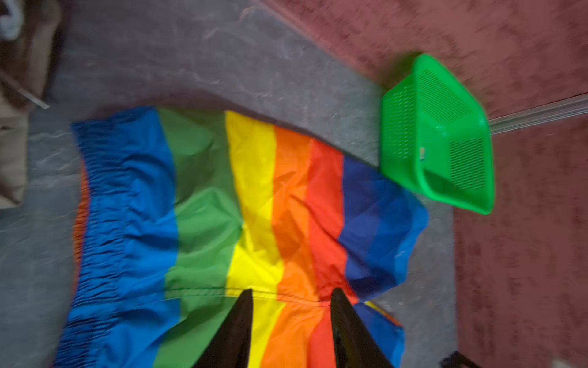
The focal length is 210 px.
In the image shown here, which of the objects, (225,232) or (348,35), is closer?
(225,232)

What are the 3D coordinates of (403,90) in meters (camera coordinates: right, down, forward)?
(0.219, -0.168, 0.406)

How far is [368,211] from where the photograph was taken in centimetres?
35.2

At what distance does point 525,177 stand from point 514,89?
23.0 cm

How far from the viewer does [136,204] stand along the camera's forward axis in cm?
17.7

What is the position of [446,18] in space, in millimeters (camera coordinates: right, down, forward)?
(252, -249, 335)

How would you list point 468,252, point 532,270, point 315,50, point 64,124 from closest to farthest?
point 64,124
point 315,50
point 532,270
point 468,252

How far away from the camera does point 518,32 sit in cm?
34.6

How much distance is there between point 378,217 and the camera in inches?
13.99

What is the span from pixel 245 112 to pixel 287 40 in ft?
0.494

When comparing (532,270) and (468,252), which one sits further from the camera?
(468,252)

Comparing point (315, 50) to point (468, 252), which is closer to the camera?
point (315, 50)

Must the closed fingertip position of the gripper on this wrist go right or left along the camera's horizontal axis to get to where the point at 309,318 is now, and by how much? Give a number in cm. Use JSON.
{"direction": "right", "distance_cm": 2.6}

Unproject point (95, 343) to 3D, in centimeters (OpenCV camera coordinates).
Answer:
(-15.6, 11.9, 16.4)

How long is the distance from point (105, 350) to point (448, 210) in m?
0.757

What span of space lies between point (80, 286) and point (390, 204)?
0.399m

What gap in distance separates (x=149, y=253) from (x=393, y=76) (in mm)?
542

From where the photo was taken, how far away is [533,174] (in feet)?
1.771

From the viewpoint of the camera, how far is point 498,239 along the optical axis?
575mm

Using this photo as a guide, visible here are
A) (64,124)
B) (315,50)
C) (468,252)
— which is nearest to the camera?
(64,124)

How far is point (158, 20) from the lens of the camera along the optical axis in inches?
9.54

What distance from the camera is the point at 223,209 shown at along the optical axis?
207 millimetres

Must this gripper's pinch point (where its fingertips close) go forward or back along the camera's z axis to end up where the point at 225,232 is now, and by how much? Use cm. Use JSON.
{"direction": "forward", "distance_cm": 12.4}

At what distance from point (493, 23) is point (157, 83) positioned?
511 mm

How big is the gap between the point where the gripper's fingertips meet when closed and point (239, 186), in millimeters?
157

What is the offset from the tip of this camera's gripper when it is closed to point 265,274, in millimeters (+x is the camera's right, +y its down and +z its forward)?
(-32, 56, 164)

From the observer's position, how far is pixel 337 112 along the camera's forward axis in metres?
0.392
